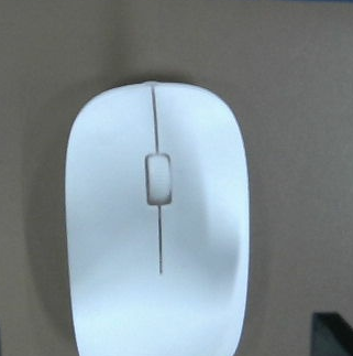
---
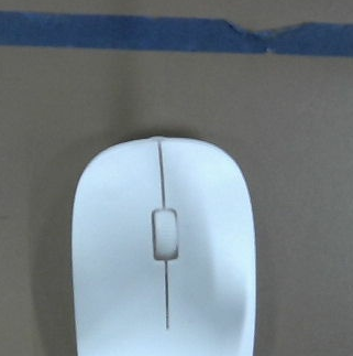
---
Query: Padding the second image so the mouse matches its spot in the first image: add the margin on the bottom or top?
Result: Bottom
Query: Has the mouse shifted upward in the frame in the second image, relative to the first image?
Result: No
